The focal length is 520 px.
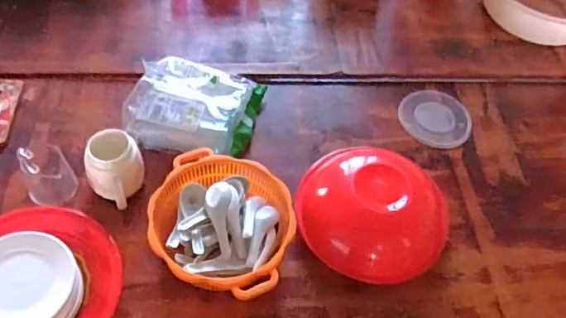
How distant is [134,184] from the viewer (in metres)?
0.84

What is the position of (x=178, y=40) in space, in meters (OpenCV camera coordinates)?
(-0.223, -0.253, 1.111)

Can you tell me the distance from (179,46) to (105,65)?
0.512 ft

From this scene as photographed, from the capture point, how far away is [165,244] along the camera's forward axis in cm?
77.8

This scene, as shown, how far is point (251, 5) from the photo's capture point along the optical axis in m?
1.19

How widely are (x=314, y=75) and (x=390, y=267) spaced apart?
435mm

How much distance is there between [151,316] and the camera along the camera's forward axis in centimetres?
76.5

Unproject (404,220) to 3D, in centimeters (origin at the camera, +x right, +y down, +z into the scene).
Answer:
(19.1, 9.7, 82.4)

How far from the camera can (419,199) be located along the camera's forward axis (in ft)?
2.71

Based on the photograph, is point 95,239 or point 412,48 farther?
point 412,48

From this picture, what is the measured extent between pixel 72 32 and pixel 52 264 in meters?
0.55

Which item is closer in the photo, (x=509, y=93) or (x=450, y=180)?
(x=450, y=180)

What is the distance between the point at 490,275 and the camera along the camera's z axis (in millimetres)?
839

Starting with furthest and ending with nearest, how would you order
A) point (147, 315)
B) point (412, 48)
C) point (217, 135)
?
1. point (412, 48)
2. point (217, 135)
3. point (147, 315)

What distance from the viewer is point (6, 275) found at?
28.01 inches

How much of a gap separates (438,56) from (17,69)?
2.808 ft

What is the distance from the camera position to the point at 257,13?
1.17 m

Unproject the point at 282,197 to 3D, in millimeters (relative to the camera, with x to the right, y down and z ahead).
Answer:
(-1, 61, 824)

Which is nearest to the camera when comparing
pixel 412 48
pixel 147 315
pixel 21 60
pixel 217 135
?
pixel 147 315

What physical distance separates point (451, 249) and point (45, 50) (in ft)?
2.82

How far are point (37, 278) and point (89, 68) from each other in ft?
1.55

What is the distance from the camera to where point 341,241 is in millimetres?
830

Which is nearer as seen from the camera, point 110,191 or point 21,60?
point 110,191
